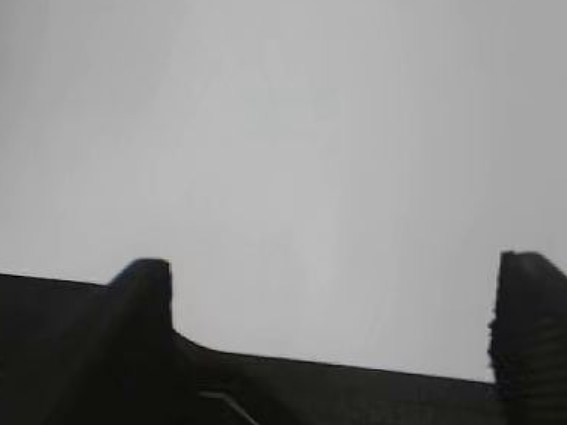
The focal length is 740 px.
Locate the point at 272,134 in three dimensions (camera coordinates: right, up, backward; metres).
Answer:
(-0.006, 0.038, -0.360)

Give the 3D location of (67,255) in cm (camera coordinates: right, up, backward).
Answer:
(-10.1, -2.0, -36.2)

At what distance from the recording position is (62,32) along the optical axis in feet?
1.239

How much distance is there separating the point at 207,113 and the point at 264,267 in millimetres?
81

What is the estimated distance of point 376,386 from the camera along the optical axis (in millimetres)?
972

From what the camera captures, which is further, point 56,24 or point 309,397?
point 309,397

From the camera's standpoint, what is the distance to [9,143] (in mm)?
372

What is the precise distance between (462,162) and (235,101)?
11.4 centimetres

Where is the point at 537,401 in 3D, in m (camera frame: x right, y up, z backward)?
(0.034, -0.026, -0.100)

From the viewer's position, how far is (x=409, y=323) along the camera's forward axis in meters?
0.343

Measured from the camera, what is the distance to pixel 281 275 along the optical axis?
351 millimetres

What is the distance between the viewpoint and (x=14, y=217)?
1.202 ft

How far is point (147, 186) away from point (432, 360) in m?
0.157

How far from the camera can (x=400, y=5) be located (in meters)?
0.362

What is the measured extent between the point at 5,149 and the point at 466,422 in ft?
2.472

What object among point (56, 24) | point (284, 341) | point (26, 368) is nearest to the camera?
point (26, 368)

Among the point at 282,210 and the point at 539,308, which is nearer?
the point at 539,308

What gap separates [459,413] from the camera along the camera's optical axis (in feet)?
3.144

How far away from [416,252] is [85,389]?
0.273 m

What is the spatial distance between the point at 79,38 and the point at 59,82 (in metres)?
0.024

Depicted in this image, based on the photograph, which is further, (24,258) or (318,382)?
(318,382)

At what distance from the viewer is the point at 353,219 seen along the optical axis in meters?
0.351

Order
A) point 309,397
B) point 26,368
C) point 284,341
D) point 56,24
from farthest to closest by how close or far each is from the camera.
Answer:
point 309,397 > point 56,24 > point 284,341 > point 26,368
